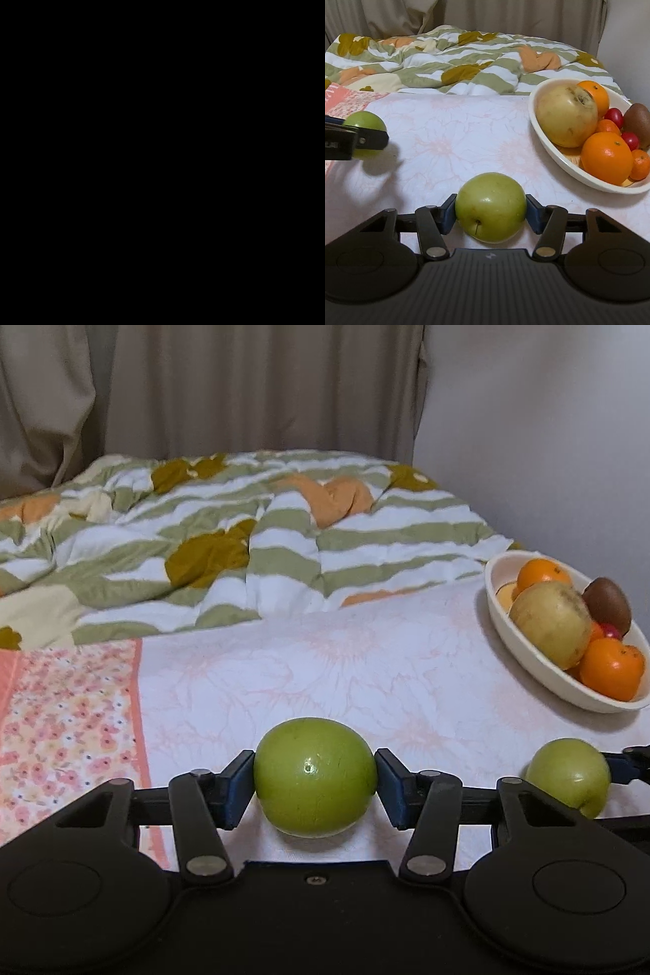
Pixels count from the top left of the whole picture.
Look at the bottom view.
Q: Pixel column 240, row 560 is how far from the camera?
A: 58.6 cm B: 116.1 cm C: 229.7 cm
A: A: 58.6 cm
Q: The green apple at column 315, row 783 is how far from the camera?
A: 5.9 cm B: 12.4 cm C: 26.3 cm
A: B: 12.4 cm
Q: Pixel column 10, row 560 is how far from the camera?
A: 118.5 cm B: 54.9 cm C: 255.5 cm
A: B: 54.9 cm
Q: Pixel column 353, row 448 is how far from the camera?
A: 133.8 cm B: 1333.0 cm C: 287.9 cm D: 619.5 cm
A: A: 133.8 cm
